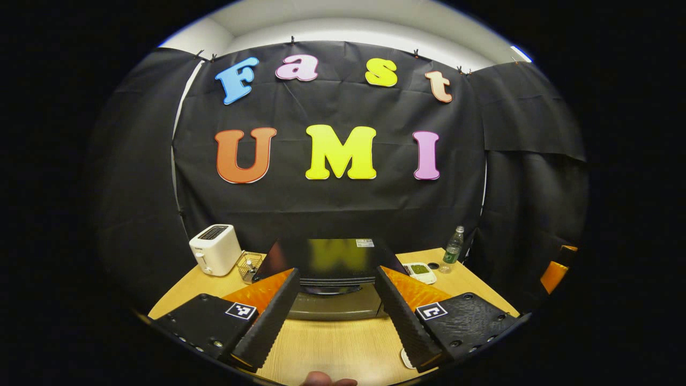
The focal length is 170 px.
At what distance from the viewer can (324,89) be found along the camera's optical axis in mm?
658

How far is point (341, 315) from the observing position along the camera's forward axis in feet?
1.011

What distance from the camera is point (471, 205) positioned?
76.0 cm

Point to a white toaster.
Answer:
(215,250)

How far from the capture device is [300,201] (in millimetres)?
721

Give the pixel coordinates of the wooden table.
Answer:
(343, 348)

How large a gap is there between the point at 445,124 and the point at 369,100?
0.416 metres

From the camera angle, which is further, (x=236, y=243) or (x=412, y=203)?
(x=412, y=203)

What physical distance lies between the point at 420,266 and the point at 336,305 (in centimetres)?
37.3

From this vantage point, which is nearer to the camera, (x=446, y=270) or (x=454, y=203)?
(x=446, y=270)

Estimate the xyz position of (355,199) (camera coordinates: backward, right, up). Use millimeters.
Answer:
(-746, 59, -8)

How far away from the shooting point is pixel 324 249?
0.404m

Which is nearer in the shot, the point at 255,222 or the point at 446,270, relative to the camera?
the point at 446,270

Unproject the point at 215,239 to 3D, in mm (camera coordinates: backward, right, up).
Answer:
(-435, -418, -156)

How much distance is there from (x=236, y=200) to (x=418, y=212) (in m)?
0.856

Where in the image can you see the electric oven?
[333, 268]

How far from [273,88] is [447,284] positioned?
1.163m

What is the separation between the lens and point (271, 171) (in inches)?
27.14

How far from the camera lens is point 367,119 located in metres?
0.712

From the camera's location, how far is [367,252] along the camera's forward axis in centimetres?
39.0
